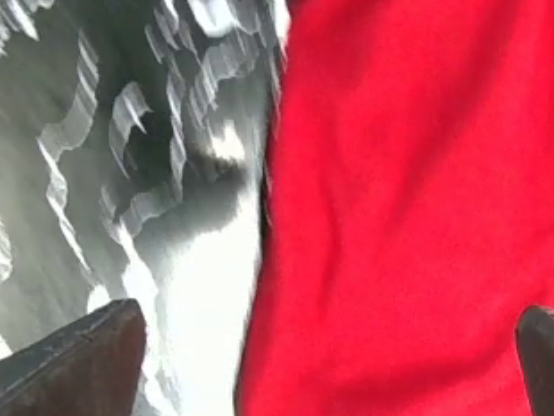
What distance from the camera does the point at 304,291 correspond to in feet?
0.929

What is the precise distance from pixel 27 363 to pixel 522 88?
240 mm

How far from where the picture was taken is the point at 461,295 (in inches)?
11.59

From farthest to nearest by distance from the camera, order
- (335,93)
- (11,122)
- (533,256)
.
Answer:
(533,256) → (335,93) → (11,122)

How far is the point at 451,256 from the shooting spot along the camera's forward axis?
29.1cm

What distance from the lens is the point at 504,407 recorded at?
31.3cm

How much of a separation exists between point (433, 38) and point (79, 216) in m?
0.154

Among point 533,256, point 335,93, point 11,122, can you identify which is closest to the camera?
point 11,122

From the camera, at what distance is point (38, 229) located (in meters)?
0.264

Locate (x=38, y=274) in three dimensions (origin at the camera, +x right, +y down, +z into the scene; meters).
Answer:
(-0.088, 0.025, 0.266)

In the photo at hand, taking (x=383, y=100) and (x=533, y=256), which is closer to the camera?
(x=383, y=100)

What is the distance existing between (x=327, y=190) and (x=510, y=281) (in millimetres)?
93

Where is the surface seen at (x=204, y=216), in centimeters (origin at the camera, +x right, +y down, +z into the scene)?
(-2.8, 0.4, 27.9)

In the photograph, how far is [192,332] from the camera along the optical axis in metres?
0.285

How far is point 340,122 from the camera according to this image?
27.8 centimetres

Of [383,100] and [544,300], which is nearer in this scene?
[383,100]

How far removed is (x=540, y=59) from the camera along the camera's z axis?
288mm

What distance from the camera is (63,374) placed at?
10.8 cm

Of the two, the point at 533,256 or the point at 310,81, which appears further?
the point at 533,256

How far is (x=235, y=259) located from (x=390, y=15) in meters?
0.115

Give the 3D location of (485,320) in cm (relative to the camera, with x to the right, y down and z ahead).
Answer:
(9.2, 4.9, 29.8)

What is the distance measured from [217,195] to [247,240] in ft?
0.073

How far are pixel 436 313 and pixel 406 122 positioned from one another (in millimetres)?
83
